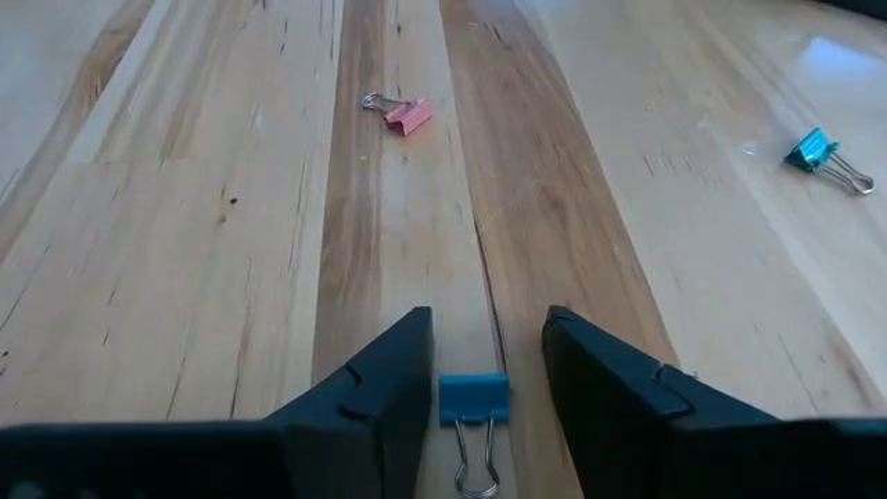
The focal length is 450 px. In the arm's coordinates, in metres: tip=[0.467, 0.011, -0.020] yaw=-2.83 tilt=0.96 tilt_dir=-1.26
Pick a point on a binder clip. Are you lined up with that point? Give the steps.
Binder clip: at (811, 154)
Going straight down, the gripper lands at: (493, 343)
Gap right in the image ~ 0.116 m
Gap up in the image ~ 0.072 m
Image right, in the arm's axes = (cos(yaw), sin(yaw)) = (cos(-2.83), sin(-2.83)) = (-0.952, -0.307)
Image up, in the arm's axes = (-sin(yaw), cos(yaw)) = (0.307, -0.952)
Move = gap right * image right + gap up * image up = 0.116 * (-0.952, -0.307) + 0.072 * (0.307, -0.952) = (-0.088, -0.104) m
New position = tip + move = (0.467, 0.011) + (-0.088, -0.104) = (0.379, -0.093) m
Length of the move = sqrt((-0.088)**2 + (-0.104)**2) = 0.136 m
Lined up (within 0.02 m)? 0.136 >= 0.02, so no
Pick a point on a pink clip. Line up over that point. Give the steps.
Pink clip: at (408, 115)
Going straight down, the gripper lands at: (493, 343)
Gap right in the image ~ -0.027 m
Gap up in the image ~ 0.083 m
Image right, in the arm's axes = (cos(yaw), sin(yaw)) = (cos(-2.83), sin(-2.83)) = (-0.952, -0.307)
Image up, in the arm's axes = (-sin(yaw), cos(yaw)) = (0.307, -0.952)
Move = gap right * image right + gap up * image up = -0.027 * (-0.952, -0.307) + 0.083 * (0.307, -0.952) = (0.051, -0.071) m
New position = tip + move = (0.467, 0.011) + (0.051, -0.071) = (0.518, -0.060) m
Length of the move = sqrt(0.051**2 + (-0.071)**2) = 0.087 m
Lined up already (within 0.02 m)? 0.087 >= 0.02, so no
